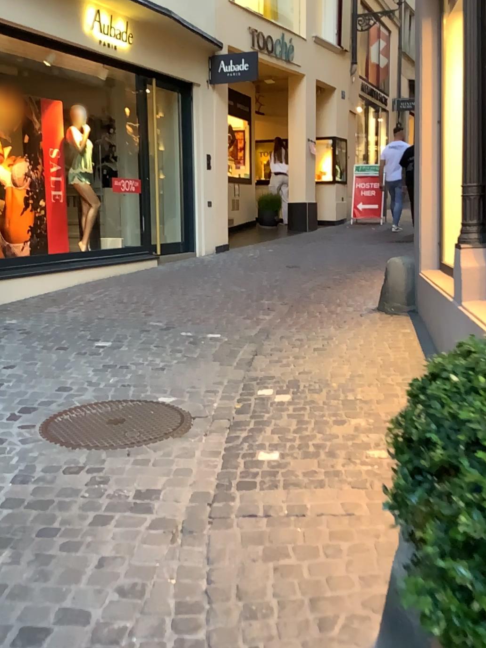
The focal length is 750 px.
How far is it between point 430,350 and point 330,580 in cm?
282

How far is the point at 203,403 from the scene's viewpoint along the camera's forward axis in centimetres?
403

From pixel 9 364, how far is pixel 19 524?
217 centimetres

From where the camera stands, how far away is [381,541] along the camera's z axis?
251cm

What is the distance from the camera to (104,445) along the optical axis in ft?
11.3

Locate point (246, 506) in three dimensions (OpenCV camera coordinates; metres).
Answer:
(0.01, 0.67, 2.82)

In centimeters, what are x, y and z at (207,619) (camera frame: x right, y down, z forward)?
(-10, 82, 214)

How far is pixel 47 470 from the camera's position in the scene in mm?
3150

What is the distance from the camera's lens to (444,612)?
2.92 ft

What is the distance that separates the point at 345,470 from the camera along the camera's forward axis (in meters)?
3.09

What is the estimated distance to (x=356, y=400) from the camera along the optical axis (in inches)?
157

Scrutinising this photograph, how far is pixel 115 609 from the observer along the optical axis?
85.9 inches

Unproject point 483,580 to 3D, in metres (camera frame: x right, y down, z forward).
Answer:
(0.27, 0.28, 0.85)

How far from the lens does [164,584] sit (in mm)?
2315
